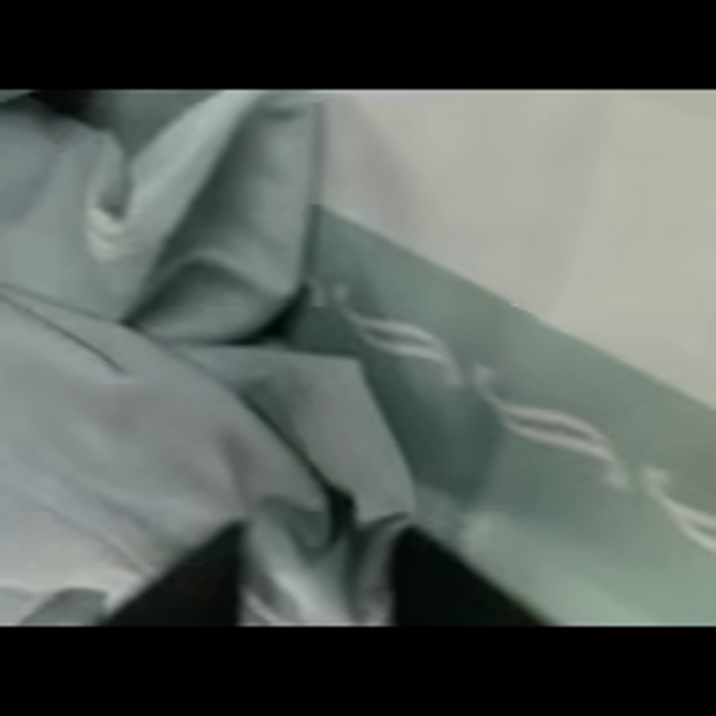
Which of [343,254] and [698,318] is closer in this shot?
[698,318]

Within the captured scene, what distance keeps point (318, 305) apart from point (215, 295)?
22 millimetres

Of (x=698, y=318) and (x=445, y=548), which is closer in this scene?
(x=698, y=318)

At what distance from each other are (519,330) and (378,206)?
3.8 centimetres

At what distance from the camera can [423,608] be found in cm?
15.4

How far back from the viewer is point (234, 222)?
15.5cm

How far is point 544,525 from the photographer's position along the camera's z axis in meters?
0.146

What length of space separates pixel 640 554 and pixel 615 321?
0.146 feet

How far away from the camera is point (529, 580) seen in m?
0.152

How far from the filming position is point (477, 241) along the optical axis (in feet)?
0.446

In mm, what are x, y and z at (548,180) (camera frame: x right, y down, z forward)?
(40, -37, 124)

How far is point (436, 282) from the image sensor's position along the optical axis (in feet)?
0.470

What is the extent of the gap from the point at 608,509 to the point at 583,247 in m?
0.049

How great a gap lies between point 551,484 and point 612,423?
18mm

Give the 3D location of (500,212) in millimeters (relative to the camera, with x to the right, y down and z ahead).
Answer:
(34, -33, 131)

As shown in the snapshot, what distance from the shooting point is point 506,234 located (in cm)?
13.2

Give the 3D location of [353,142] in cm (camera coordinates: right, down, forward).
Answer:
(0.8, -5.1, 14.6)

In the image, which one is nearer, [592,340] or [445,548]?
[592,340]

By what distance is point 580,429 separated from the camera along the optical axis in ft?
0.443

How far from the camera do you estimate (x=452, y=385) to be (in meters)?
0.147
